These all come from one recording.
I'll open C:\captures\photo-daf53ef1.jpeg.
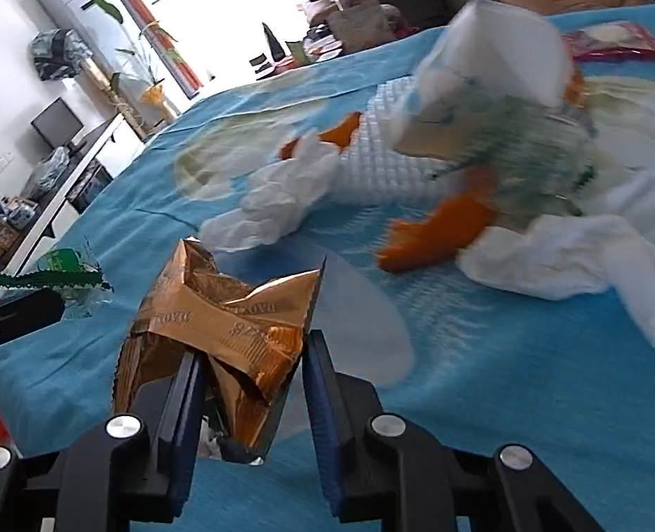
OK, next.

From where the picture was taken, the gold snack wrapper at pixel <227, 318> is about 0.12 metres away.
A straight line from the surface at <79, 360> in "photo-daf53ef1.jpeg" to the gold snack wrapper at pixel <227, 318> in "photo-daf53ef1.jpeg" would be 0.19 metres long.
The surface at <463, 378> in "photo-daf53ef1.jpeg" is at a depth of 0.14 metres.
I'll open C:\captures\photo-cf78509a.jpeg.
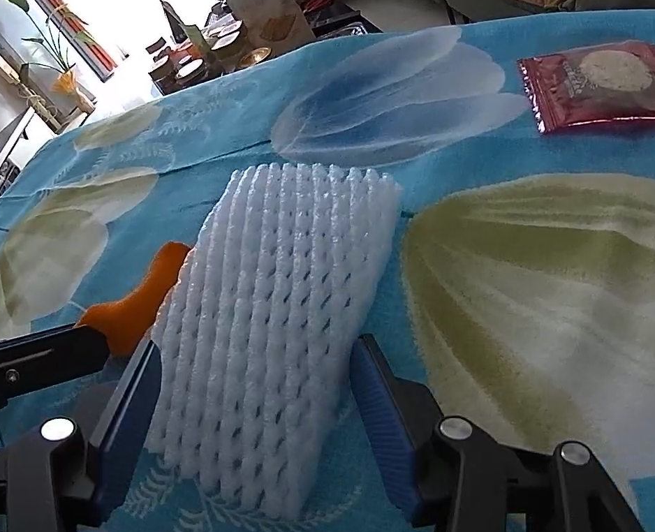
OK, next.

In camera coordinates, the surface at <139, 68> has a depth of 2.83 metres.
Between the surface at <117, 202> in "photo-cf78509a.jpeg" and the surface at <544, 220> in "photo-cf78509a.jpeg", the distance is 0.23 metres.
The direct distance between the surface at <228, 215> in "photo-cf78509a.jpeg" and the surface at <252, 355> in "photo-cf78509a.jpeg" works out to 0.05 metres.
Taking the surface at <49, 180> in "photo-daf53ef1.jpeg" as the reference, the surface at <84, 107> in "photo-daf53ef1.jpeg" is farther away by 0.68 metres.
